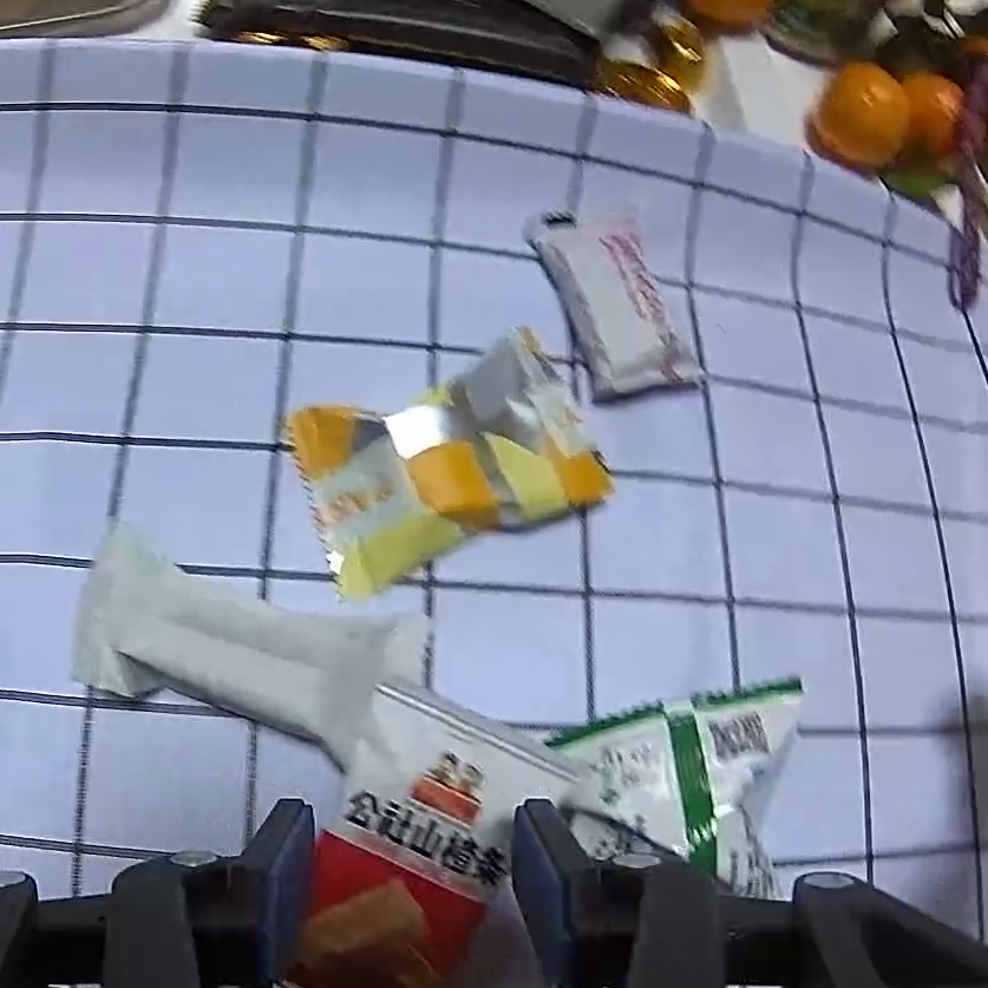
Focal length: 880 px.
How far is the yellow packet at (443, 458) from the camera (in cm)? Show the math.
Actual span ≈ 7.4 cm
Edges: (314, 510), (575, 406)
Span in the image = √((575 − 314)² + (510 − 406)²) = 281 px
Distance = focal length × actual span / span in the image = 880 × 7.4 / 281 = 23.2 cm
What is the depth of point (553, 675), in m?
0.219
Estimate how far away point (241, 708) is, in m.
0.197
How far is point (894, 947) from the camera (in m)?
0.078
